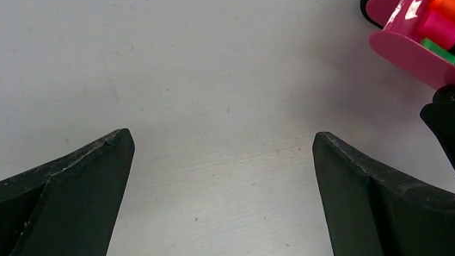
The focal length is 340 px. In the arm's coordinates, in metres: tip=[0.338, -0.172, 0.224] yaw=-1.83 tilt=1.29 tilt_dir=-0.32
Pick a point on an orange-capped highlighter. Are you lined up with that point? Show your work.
Orange-capped highlighter: pixel (447, 2)
Where the gripper would land if lowered vertically: (188, 196)
Error right in the image ≈ 0.214 m
Error up in the image ≈ 0.157 m
Image right, in the arm's axes = (cos(yaw), sin(yaw)) = (cos(-1.83), sin(-1.83)) = (-0.256, -0.967)
Image up, in the arm's axes = (-sin(yaw), cos(yaw)) = (0.967, -0.256)
Move = error right × image right + error up × image up = 0.214 × (-0.256, -0.967) + 0.157 × (0.967, -0.256) = (0.097, -0.247) m
Goal = tip + move = (0.338, -0.172) + (0.097, -0.247) = (0.435, -0.419) m
Distance to move = √(0.097² + (-0.247)²) = 0.265 m
Lined up (within 0.02 m)? 0.265 ≥ 0.02, so no
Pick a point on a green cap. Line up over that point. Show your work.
Green cap: pixel (433, 49)
Where the gripper would land if lowered vertically: (188, 196)
Error right in the image ≈ 0.201 m
Error up in the image ≈ 0.115 m
Image right, in the arm's axes = (cos(yaw), sin(yaw)) = (cos(-1.83), sin(-1.83)) = (-0.256, -0.967)
Image up, in the arm's axes = (-sin(yaw), cos(yaw)) = (0.967, -0.256)
Move = error right × image right + error up × image up = 0.201 × (-0.256, -0.967) + 0.115 × (0.967, -0.256) = (0.060, -0.224) m
Goal = tip + move = (0.338, -0.172) + (0.060, -0.224) = (0.398, -0.396) m
Distance to move = √(0.060² + (-0.224)²) = 0.232 m
Lined up before the move (within 0.02 m)? 0.232 ≥ 0.02, so no
